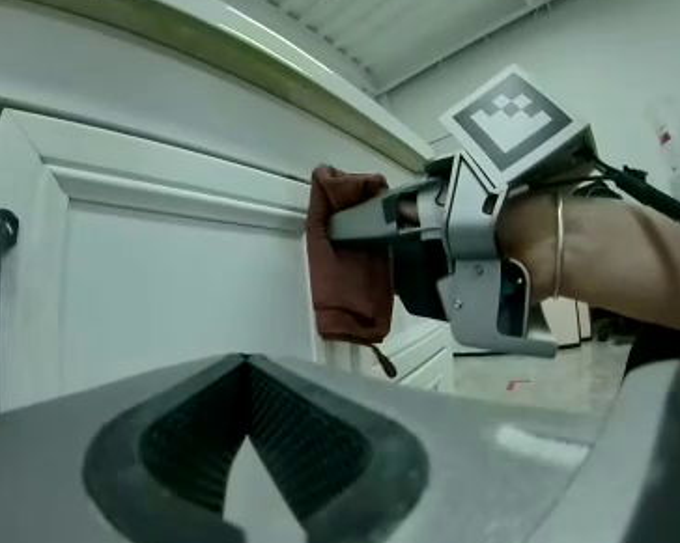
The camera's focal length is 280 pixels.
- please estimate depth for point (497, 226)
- 5.8 in
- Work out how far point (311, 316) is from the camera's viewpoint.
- 9.9 in
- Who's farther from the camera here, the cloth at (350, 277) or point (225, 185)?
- the cloth at (350, 277)
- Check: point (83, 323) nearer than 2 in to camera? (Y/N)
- N
